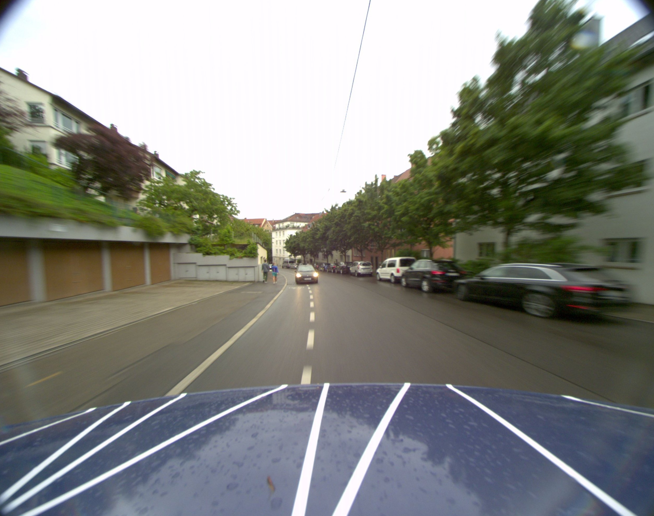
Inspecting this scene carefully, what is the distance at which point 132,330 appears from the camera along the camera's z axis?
576cm

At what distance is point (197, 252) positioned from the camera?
17728mm

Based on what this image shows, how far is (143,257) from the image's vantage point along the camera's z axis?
45.5 ft

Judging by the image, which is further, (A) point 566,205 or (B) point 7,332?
(A) point 566,205

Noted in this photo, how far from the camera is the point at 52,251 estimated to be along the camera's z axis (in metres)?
8.75

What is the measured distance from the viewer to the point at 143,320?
6.63 m

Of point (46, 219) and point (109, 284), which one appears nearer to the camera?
point (46, 219)

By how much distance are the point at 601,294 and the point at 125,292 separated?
17599mm

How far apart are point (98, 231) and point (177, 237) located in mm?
6264

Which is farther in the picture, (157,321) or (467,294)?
(467,294)

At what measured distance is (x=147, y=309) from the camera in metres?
8.14

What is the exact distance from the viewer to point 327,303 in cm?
940

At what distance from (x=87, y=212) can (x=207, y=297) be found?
5.44 metres

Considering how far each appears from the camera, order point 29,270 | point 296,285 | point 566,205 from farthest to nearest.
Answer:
point 296,285 > point 29,270 > point 566,205

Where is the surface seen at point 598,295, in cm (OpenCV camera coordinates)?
(607, 83, 529)

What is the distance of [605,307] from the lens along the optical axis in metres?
5.22

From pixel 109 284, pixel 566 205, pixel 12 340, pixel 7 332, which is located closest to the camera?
pixel 12 340

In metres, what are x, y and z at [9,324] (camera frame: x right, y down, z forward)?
(-8.18, 1.73, 6.13)

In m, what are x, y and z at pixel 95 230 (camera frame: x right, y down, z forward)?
(-9.34, -1.11, 9.69)

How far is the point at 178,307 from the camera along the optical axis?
28.2 feet

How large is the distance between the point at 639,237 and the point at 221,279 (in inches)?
855

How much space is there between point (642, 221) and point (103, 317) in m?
18.5

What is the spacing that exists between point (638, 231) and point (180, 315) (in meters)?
16.4
